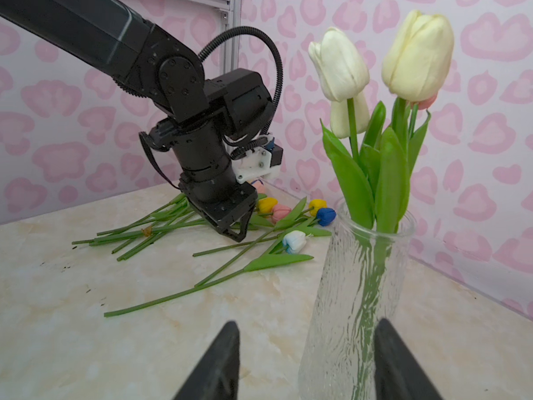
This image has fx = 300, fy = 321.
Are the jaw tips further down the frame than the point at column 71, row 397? no
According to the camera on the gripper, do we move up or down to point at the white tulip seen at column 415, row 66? up
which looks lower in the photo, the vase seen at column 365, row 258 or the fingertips the fingertips
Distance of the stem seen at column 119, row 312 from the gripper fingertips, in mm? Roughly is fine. 368
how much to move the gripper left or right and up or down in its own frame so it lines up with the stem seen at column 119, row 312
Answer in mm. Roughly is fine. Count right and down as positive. -223, 223
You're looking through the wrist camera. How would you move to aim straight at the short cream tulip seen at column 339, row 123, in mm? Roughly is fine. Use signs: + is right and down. 29, -10
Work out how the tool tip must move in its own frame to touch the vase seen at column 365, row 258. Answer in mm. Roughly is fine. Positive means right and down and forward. 49, 76, 114
